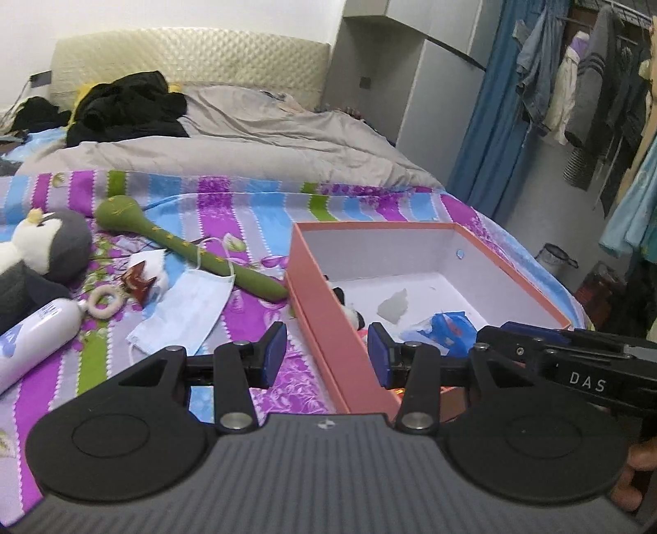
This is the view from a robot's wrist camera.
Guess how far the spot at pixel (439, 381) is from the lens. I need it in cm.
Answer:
Looks like 7.7 cm.
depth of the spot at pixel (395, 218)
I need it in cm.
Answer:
Estimated at 79.7 cm.
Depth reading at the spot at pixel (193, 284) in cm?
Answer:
Estimated at 44.4 cm.
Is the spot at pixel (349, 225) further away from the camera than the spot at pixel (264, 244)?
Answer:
no
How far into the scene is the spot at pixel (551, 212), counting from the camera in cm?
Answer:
Approximately 186.7 cm.
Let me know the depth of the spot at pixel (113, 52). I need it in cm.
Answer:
113.6 cm from the camera.
